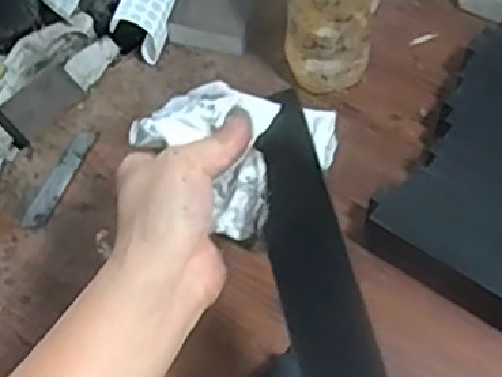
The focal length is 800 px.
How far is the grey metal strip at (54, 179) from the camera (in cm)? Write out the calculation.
Opposite edges: (87, 131), (28, 228)
True span ≈ 9.2 cm
Apparent span = √((87 − 28)² + (228 − 131)²) = 114 px
Distance = focal length × true span ÷ apparent span = 800 × 9.2 ÷ 114 = 64.6 cm
